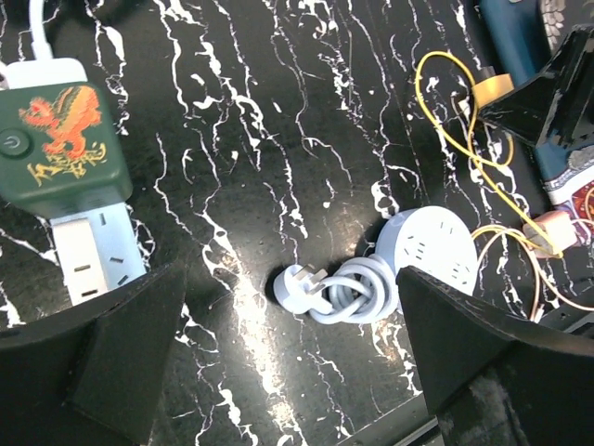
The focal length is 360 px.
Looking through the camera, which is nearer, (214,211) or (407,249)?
(214,211)

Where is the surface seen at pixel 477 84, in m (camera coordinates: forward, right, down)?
(0.390, 0.195, -0.155)

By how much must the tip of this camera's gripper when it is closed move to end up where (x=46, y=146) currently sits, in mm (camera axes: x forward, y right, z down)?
(25, -121, -58)

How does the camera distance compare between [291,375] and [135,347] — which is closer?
[135,347]

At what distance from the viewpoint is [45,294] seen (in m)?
0.239

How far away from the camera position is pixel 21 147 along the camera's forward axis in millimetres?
169

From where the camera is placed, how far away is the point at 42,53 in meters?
0.238

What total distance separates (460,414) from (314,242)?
0.224m

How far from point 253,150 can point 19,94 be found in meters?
0.163

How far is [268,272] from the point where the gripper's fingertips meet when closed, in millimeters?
151

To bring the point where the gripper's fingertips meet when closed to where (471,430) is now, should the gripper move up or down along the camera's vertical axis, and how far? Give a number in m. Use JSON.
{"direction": "down", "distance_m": 0.032}

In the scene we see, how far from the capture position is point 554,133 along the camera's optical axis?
1.085ft

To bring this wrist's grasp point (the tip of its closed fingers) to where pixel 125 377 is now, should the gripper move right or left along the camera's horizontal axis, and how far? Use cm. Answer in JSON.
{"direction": "left", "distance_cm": 4.5}

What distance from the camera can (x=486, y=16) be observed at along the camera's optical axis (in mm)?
420

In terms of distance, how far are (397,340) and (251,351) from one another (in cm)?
13.9

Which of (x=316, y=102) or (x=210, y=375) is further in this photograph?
(x=316, y=102)

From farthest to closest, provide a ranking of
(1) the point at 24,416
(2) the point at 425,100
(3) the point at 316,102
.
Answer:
(2) the point at 425,100 > (3) the point at 316,102 > (1) the point at 24,416

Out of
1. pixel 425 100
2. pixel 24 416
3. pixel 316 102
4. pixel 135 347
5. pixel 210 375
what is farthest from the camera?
pixel 425 100

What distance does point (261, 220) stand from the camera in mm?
300

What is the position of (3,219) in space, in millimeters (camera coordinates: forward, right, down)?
(235, -194, -4)

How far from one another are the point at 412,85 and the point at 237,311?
28.6cm

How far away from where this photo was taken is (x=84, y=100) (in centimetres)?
18.2

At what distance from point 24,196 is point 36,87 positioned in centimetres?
5.4

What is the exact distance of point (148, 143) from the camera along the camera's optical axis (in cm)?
27.4

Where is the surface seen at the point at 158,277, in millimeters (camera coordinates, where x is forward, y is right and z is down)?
(122, -48, 17)

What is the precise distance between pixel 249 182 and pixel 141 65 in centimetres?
12.2

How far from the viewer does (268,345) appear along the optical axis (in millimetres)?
291
